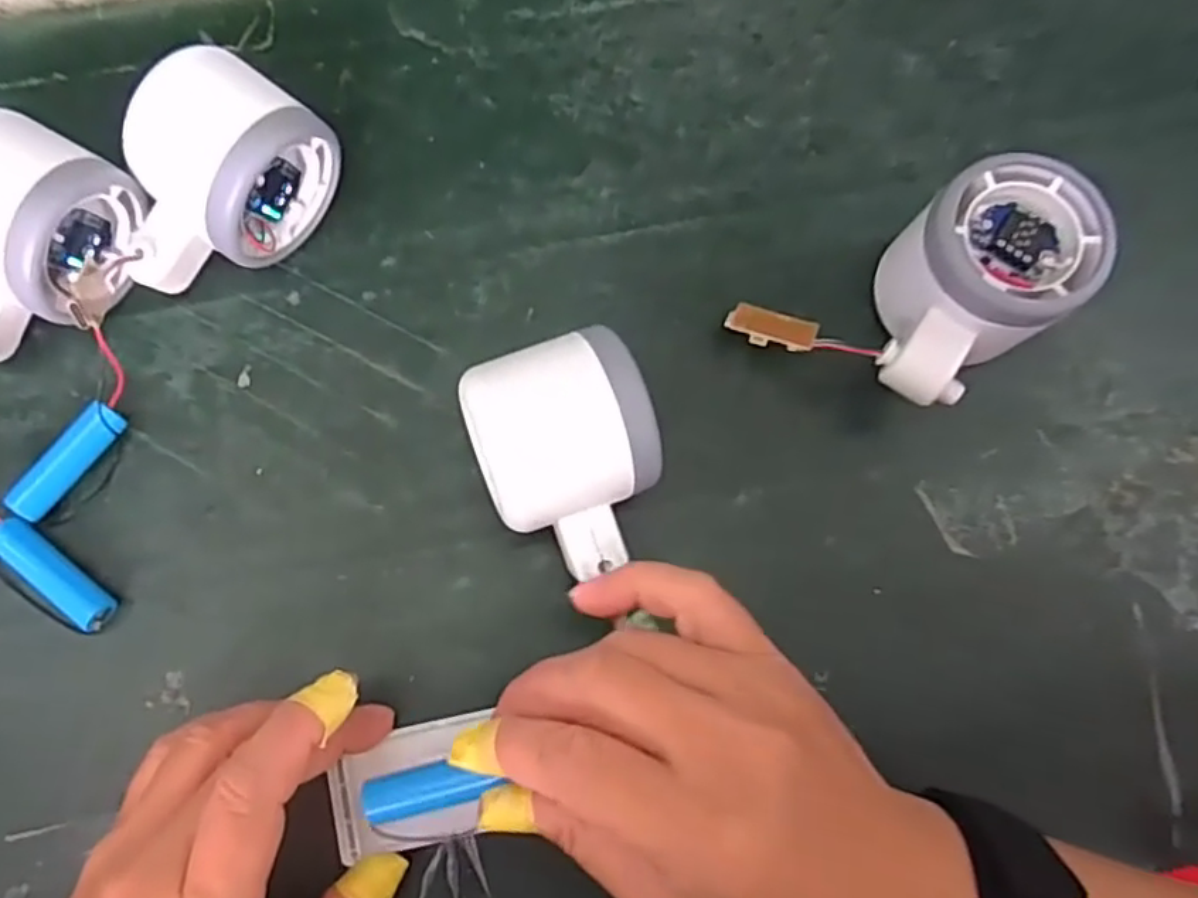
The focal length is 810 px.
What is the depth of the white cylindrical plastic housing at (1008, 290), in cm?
29.0
